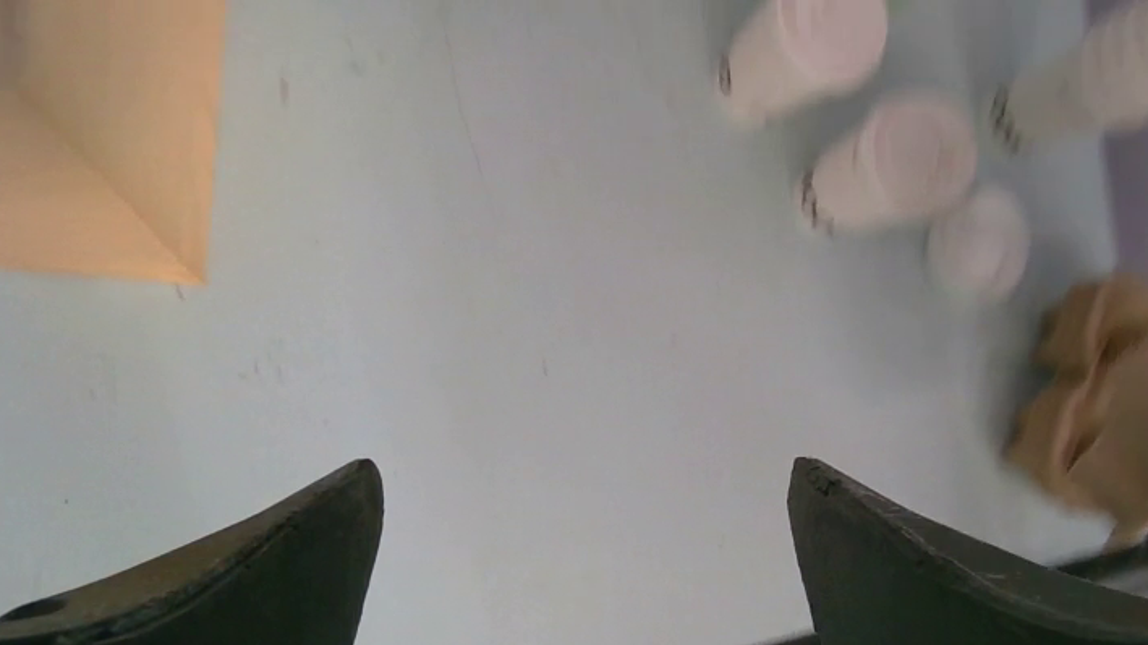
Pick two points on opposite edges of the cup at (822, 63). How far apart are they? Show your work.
True size: about 11.3 cm
Edge pixels: (722, 63), (880, 63)
Apparent size = 880 - 722 = 158 px
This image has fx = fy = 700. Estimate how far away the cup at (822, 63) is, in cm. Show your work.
Depth = focal length * true size / apparent size = 700 * 11.3 / 158 = 50.1 cm
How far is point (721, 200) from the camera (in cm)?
56.3
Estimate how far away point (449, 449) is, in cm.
48.0
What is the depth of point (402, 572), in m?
0.47
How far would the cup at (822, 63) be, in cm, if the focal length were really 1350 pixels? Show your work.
Depth = focal length * true size / apparent size = 1350 * 11.3 / 158 = 96.6 cm
